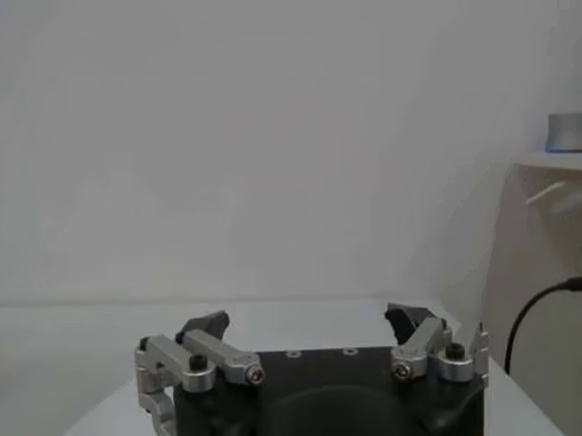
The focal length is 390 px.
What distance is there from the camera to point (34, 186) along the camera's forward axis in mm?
584

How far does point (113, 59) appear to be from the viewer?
550mm

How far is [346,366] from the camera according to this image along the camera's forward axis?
152 mm

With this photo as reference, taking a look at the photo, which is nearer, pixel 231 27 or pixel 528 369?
pixel 231 27

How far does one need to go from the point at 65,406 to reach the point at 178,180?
32.7 cm

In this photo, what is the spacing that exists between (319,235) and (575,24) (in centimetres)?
46.7

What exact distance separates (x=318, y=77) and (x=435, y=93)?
0.560ft

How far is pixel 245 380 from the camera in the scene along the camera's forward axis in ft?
0.463

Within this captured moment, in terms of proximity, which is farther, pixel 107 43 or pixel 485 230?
pixel 485 230

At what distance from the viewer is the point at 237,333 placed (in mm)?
510

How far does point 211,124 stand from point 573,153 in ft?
1.564

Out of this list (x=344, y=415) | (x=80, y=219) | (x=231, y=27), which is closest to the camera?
(x=344, y=415)

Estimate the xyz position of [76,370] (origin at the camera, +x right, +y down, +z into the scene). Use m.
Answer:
(-0.241, 0.171, 0.430)

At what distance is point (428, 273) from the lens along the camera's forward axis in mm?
620

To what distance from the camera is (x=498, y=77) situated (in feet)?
1.844

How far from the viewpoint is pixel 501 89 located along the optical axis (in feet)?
1.855

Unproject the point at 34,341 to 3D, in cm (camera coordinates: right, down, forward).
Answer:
(-33.6, 16.2, 50.1)

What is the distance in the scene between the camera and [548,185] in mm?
531

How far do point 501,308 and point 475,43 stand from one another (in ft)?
1.318

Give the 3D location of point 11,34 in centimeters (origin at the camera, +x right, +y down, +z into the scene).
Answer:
(-39.1, -25.6, 54.1)

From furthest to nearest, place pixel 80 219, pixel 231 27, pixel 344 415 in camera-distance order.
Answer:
pixel 80 219 → pixel 231 27 → pixel 344 415

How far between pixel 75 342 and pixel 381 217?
1.507ft
